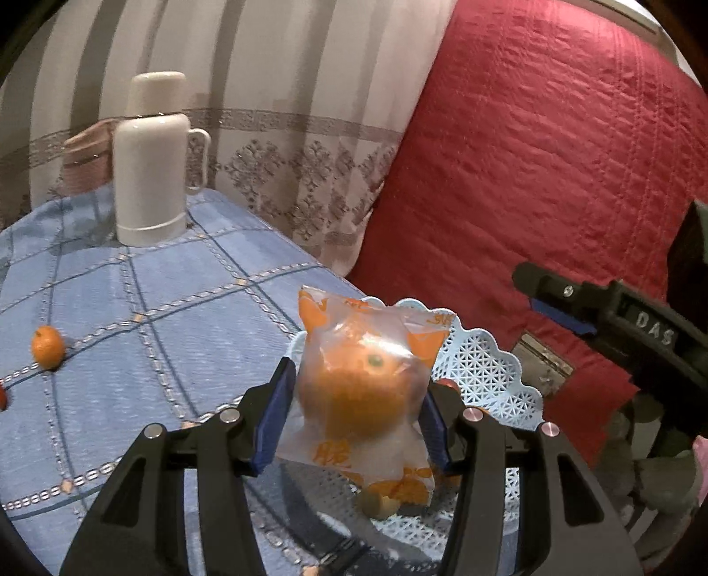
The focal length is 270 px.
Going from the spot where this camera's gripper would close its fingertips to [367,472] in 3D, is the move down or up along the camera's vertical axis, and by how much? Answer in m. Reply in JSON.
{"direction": "down", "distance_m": 0.033}

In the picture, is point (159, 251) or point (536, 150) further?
point (536, 150)

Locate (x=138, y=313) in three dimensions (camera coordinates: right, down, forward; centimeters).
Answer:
(-21.5, 2.2, 21.4)

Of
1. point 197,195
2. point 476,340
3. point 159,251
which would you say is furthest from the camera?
point 197,195

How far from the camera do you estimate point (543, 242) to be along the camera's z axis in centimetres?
72.4

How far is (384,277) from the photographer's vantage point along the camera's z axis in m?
1.12

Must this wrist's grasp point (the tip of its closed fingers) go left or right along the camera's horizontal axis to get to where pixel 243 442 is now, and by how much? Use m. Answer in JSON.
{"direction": "left", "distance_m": 0.029}

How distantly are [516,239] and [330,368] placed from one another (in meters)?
0.92

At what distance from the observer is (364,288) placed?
3.909 feet

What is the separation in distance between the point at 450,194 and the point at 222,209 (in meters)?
0.78

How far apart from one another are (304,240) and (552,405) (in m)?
1.05

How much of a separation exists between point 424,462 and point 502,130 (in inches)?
41.25

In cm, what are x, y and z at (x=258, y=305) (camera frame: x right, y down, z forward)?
(-9.7, 1.3, 27.7)

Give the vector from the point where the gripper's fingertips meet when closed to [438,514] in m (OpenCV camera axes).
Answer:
(0.061, 0.117, 0.002)

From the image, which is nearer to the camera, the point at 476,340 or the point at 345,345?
the point at 345,345

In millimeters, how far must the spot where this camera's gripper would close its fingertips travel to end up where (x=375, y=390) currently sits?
49

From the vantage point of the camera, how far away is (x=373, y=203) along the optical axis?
108.1 centimetres

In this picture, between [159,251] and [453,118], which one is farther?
[453,118]

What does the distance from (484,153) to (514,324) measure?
61.2 centimetres

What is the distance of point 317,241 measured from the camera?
0.90 metres

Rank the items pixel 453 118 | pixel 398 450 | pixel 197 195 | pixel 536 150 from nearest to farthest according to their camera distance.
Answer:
pixel 398 450 → pixel 197 195 → pixel 536 150 → pixel 453 118

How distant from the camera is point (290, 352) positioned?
17.1 centimetres

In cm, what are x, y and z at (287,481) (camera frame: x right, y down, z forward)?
(-4.1, 12.5, 14.5)

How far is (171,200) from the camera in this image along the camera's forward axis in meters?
0.31

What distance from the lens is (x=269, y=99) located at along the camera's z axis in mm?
479

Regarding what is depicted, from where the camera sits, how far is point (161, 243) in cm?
31.6

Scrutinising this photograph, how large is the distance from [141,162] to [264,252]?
0.724 ft
